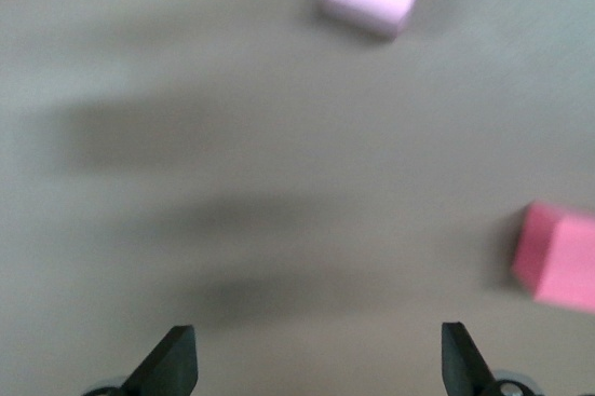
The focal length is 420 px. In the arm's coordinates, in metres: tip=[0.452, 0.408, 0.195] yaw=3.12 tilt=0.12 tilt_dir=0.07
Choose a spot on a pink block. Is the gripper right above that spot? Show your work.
Pink block: at (577, 260)
Where the gripper would land: (360, 216)
Offset right in the image ≈ 0.155 m
Offset up in the image ≈ -0.018 m
Image right, in the arm's axes = (cos(yaw), sin(yaw)) = (cos(3.12), sin(3.12)) = (-1.000, 0.022)
Image up, in the arm's axes = (-sin(yaw), cos(yaw)) = (-0.022, -1.000)
Move = offset right * image right + offset up * image up = 0.155 * (-1.000, 0.022) + (-0.018) * (-0.022, -1.000) = (-0.155, 0.021) m
Target = tip + move = (0.452, 0.408) + (-0.155, 0.021) = (0.297, 0.429) m
Length of the move = sqrt((-0.155)^2 + 0.021^2) = 0.156 m
Lined up (within 0.02 m)? 0.156 >= 0.02, so no
